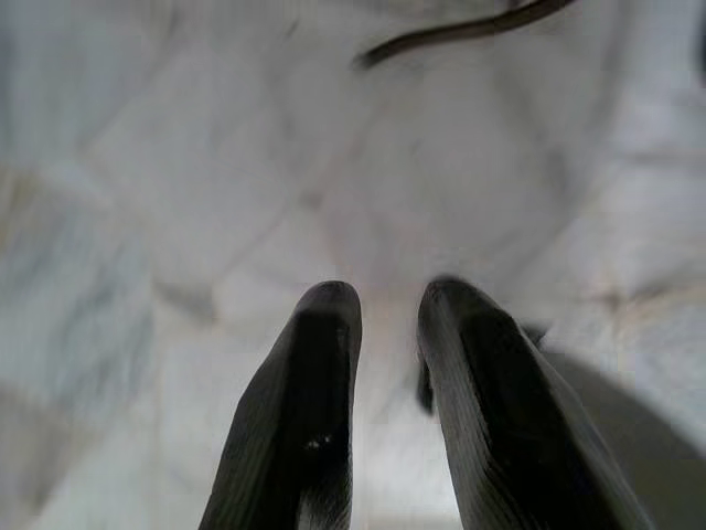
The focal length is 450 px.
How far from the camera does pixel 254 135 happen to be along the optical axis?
30.68 inches

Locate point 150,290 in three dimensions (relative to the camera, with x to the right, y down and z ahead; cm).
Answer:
(-33.0, 4.2, 72.3)

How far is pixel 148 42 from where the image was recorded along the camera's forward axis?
811 millimetres

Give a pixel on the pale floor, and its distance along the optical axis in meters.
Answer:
(167,166), 0.791 meters

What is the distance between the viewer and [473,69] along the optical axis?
2.564 ft

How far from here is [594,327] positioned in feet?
2.110

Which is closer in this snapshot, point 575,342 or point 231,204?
point 575,342

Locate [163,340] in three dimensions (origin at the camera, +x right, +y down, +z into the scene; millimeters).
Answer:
(-297, 118, 695)

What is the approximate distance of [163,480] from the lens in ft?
2.225

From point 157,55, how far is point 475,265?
672 mm

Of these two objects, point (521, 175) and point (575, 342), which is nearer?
point (575, 342)

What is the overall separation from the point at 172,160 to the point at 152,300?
252 mm

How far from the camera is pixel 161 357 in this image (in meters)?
0.691

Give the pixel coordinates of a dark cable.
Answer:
[463, 27]

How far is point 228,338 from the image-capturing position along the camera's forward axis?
683 mm

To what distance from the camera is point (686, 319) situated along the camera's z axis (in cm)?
63.7

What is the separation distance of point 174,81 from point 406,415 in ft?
2.276

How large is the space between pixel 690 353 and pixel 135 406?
2.676ft
